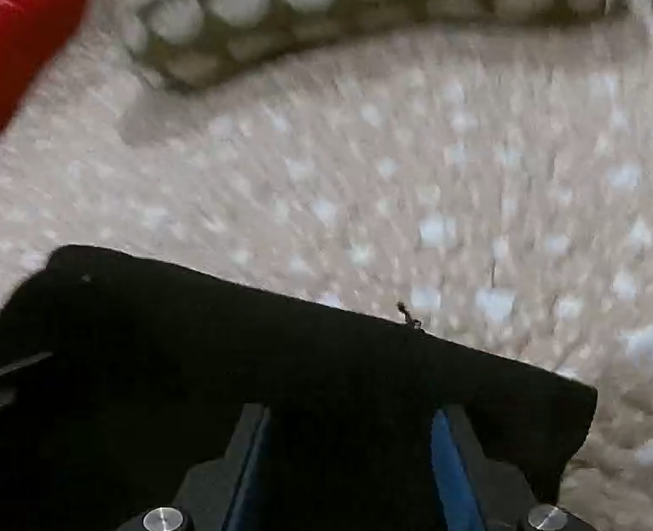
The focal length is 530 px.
Seen from the camera, which is farther off, the spot at pixel x=465, y=321 or the spot at pixel x=293, y=509?
[A] the spot at pixel x=293, y=509
[B] the spot at pixel x=465, y=321
[B]
what is distance of the spot at pixel x=496, y=464 to the camera
[A] 16.9 cm
[B] 9.1 cm
[B]
between the spot at pixel x=497, y=503 and the spot at pixel x=644, y=89 which is further from camera
[A] the spot at pixel x=644, y=89
[B] the spot at pixel x=497, y=503
[A]
How far is the spot at pixel x=157, y=5 from where the picture was taken?
[A] 36.3 cm
[B] 3.6 cm
[C] 16.7 cm
[D] 7.7 cm
[A]
how far is it the spot at pixel x=465, y=321 to the spot at pixel x=183, y=66
[A] 67.2 cm
[B] 32.2 cm
[C] 140.1 cm
[D] 15.4 cm
[B]
Compute the norm of the vector from the spot at pixel x=496, y=464 to the spot at pixel x=497, y=503.
[A] 4.4 cm
[B] 2.4 cm
[C] 8.2 cm
[D] 1.3 cm
[D]
how far the spot at pixel x=293, y=509 from the spot at pixel x=157, y=5
[A] 9.6 cm
[B] 15.1 cm
[C] 23.9 cm
[D] 37.8 cm
[D]
From this vantage point, how far off is the spot at pixel x=183, y=66?
[A] 23.0 cm
[B] 39.5 cm
[B]
